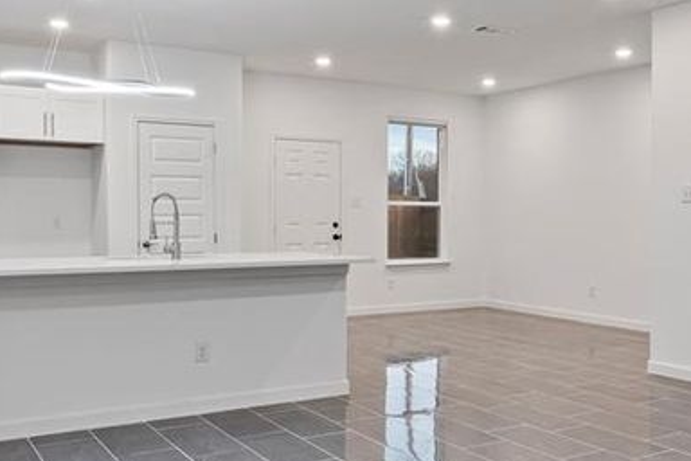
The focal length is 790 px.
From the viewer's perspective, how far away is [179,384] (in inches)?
188

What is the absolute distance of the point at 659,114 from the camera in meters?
5.62

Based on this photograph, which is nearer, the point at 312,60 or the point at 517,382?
the point at 517,382

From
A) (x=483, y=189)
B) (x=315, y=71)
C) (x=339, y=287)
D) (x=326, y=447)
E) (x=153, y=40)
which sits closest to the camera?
(x=326, y=447)

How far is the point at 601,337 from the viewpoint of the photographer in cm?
755

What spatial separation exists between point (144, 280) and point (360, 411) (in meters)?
1.47

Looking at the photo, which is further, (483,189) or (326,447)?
(483,189)

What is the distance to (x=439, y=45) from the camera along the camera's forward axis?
23.4 feet

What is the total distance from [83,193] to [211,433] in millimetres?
4014

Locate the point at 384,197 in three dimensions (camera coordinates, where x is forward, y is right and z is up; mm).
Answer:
(9430, 490, 398)

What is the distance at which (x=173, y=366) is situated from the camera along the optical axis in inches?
187

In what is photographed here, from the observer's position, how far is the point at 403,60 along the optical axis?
7.81m

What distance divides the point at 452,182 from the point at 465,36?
3.35 meters

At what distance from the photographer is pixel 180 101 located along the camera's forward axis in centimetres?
744

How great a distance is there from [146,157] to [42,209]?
108 centimetres

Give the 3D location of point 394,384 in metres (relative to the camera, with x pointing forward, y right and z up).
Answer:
(5.50, 0.36, -1.07)

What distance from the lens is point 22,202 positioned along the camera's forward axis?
746 cm

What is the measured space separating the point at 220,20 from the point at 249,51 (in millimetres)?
1184

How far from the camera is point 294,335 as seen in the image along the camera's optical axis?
16.7ft

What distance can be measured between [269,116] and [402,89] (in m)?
1.75

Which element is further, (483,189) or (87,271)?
(483,189)

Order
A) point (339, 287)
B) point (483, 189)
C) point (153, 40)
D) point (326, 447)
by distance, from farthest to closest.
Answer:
point (483, 189)
point (153, 40)
point (339, 287)
point (326, 447)

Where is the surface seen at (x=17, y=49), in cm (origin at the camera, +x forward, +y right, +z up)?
(751, -293, 164)
